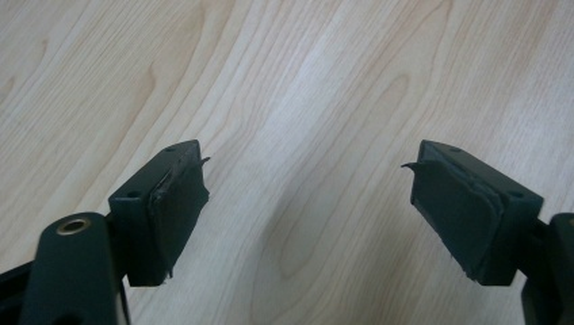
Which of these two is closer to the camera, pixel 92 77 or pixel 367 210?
pixel 367 210

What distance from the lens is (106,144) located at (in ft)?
0.567

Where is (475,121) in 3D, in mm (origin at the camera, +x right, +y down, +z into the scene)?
(87, -19, 135)

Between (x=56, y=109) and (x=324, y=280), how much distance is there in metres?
0.197

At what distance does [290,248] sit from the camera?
0.438 ft

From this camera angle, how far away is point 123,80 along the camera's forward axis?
0.186 metres

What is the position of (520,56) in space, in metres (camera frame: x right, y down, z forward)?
(0.113, -0.052, 0.141)

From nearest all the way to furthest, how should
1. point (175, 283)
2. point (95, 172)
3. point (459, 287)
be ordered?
point (459, 287) → point (175, 283) → point (95, 172)

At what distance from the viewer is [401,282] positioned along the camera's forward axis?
4.83 inches

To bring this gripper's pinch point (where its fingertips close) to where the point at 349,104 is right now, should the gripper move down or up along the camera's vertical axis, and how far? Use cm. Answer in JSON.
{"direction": "up", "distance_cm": 3.1}

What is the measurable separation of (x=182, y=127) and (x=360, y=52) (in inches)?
4.14

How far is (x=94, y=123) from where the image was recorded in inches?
7.06

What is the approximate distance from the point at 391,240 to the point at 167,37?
18.0 centimetres

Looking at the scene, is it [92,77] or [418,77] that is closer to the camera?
[418,77]

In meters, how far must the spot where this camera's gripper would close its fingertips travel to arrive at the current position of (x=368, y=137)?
0.043

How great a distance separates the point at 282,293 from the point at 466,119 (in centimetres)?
11.5

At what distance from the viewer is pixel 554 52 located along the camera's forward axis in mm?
139

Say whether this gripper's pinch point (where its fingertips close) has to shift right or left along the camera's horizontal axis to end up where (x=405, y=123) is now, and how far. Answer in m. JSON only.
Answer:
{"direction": "right", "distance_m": 0.046}

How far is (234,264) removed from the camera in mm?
135

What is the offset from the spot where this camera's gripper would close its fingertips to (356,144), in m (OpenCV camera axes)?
(0.023, -0.011, 0.029)

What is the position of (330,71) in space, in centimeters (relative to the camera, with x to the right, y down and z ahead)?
(2.3, -4.9, 15.6)

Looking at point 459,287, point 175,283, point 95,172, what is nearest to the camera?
point 459,287

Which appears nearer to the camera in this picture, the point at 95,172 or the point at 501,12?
the point at 501,12

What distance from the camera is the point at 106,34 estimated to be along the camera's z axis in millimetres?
202

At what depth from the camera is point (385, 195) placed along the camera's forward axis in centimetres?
13.1

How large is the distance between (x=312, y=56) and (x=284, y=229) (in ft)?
0.311

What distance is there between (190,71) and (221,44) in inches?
0.98
